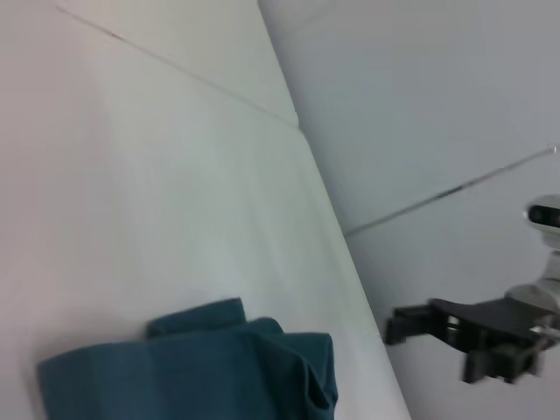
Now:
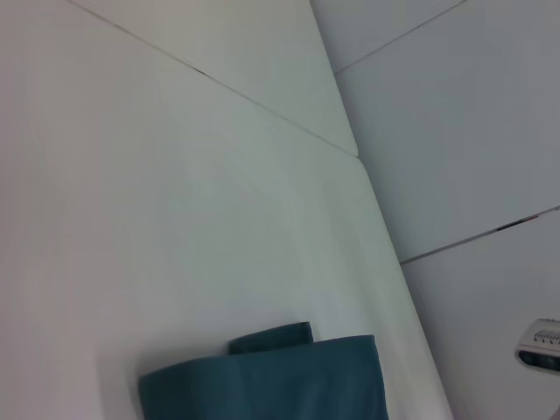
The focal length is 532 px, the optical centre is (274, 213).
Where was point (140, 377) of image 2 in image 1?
[37, 365]
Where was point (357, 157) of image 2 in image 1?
[298, 127]
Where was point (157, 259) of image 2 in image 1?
[60, 238]
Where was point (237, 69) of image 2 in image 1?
[160, 35]
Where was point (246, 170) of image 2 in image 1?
[170, 142]
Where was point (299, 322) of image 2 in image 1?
[230, 298]
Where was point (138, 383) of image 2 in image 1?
[36, 372]
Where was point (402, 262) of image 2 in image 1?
[347, 234]
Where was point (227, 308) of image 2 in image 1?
[147, 287]
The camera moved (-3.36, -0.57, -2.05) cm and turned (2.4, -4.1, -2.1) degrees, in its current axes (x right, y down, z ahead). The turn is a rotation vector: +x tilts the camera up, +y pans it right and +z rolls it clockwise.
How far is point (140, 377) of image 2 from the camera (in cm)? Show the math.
Match in image 1: (37, 365)
Lens distortion: small
With the camera's turn undone = (37, 365) rotated by (-2.4, 4.1, 2.1) degrees = (73, 377)
Shift in x = 73 − 140 = -67 px
Pixels from centre = 73 − 274 = -201 px
Depth = (focal length × move right − pixels from centre × move ahead) ÷ shift = (532 × (-3.36) − (-201) × (-2.05)) ÷ (-67) = (-1787.52 − 412.05) ÷ (-67) = -2199.57 ÷ (-67) = 32.8 cm
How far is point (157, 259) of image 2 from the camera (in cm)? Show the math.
Match in image 1: (60, 238)
Lens distortion: small
With the camera's turn undone = (60, 238) rotated by (-2.4, 4.1, 2.1) degrees = (101, 252)
Shift in x = 101 − 157 = -56 px
Pixels from centre = 101 − 274 = -173 px
Depth = (focal length × move right − pixels from centre × move ahead) ÷ shift = (532 × (-3.36) − (-173) × (-2.05)) ÷ (-56) = (-1787.52 − 354.65) ÷ (-56) = -2142.17 ÷ (-56) = 38.3 cm
